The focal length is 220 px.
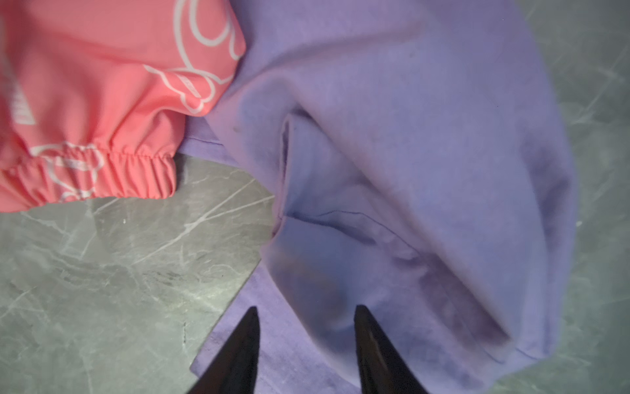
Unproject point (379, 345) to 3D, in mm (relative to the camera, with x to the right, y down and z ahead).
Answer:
(23, 46, 70)

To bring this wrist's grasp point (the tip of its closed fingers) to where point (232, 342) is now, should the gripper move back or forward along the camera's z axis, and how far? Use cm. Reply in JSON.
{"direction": "back", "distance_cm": 2.2}

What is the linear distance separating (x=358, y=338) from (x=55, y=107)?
0.145 metres

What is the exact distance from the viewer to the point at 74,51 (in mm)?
78

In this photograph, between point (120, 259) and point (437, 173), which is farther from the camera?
point (120, 259)

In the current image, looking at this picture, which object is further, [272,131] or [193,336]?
[193,336]

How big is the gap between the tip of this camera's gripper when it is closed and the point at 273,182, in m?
0.060

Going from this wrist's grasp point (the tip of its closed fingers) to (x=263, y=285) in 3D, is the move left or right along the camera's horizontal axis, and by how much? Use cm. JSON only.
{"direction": "left", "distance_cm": 2.7}

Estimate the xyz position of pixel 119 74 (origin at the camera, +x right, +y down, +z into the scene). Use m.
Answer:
(-0.079, -0.046, 0.092)

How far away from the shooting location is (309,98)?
8.5cm

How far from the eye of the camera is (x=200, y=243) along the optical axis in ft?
0.453

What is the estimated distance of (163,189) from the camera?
126 millimetres

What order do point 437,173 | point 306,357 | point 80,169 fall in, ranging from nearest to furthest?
point 437,173, point 80,169, point 306,357

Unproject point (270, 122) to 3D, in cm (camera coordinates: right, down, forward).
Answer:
(-1.7, -2.9, 10.0)

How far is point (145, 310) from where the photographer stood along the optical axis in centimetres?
14.2

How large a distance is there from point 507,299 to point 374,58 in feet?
0.322

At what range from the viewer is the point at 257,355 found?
89 mm

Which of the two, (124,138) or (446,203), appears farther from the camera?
(124,138)

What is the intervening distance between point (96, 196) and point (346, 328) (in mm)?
143

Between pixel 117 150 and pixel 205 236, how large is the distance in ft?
0.202

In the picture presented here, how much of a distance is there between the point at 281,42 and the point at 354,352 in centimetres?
13.8

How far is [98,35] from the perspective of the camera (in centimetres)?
7.3

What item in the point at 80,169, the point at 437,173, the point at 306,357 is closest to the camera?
the point at 437,173

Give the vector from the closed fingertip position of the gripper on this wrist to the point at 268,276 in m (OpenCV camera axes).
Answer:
(-0.024, -0.001, 0.043)

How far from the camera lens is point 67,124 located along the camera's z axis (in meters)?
0.092

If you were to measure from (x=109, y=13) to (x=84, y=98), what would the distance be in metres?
0.040

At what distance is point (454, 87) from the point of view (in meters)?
0.084
